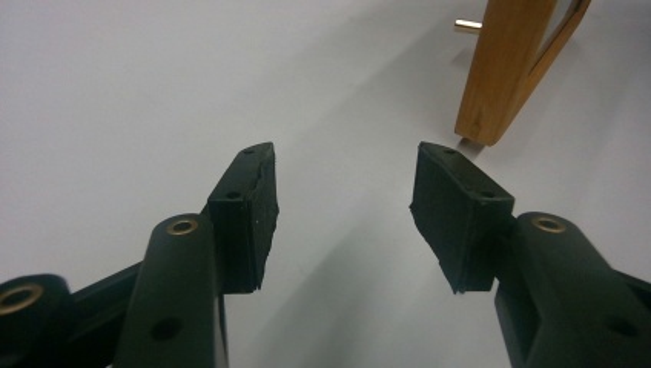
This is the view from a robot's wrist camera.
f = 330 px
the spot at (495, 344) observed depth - 4.6 in.
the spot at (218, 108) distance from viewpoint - 7.5 in.
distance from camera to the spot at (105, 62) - 8.5 in.
